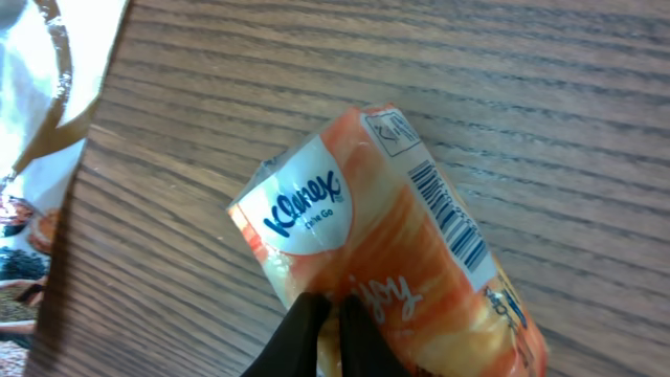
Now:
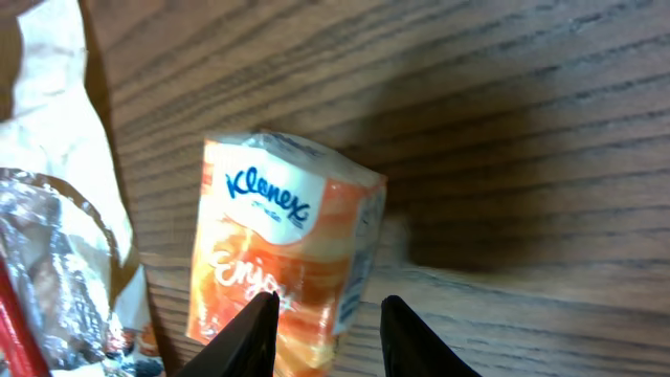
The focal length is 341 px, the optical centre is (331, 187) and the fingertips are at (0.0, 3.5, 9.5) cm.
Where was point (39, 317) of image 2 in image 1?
out of view
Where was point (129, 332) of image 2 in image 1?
[26, 208]
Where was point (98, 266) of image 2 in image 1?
[30, 111]
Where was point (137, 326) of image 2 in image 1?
[41, 206]
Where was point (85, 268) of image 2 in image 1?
[10, 103]
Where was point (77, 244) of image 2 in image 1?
[15, 70]
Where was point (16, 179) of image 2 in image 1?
out of view
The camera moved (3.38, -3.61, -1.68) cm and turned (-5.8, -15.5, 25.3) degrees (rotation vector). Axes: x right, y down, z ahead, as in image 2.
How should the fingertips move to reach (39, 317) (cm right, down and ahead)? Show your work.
Same point in image 1: out of view, so can't triangulate
Depth ≈ 15.3 cm
Right of the camera ≈ -13.3 cm
Down from the camera ≈ 5.9 cm
Offset = (right, down, depth) - fingertips = (-13.3, 5.9, 15.3) - (0.0, 3.5, 9.5) = (-13.3, 2.4, 5.8) cm
Would closing now pinch that exact spot? no
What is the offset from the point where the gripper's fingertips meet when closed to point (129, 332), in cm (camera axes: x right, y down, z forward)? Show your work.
Same point in image 1: (26, 208)
Lens distortion: small
With the camera's turn undone = (26, 208) rotated by (5.8, 15.5, -25.3) degrees = (186, 262)
Shift in y = 262 - 332 = -70 px
Pixels from centre = 262 - 187 = 75 px
Depth = (focal length · move down - pixels from centre · move ahead) / shift = (341 · (-3.61) - 75 · (-1.68)) / (-70) = (-1231.01 - (-126)) / (-70) = -1105.01 / (-70) = 15.8 cm
Right of the camera ≈ -9.6 cm
Down from the camera ≈ 6.8 cm
Offset = (right, down, depth) - fingertips = (-9.6, 6.8, 15.8) - (0.0, 3.5, 9.5) = (-9.6, 3.3, 6.3) cm
Would closing now pinch that exact spot? no
